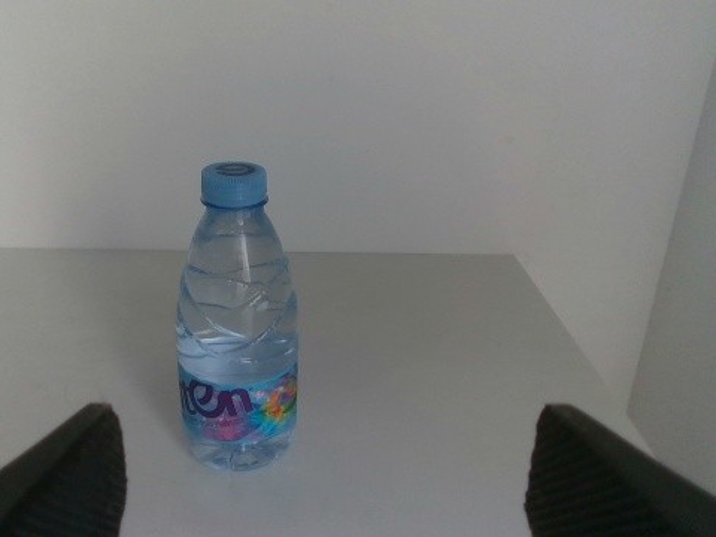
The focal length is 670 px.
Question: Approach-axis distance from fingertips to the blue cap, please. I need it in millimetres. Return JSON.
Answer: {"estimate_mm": 213}

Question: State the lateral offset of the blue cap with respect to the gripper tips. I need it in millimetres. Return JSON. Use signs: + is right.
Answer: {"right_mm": -37}

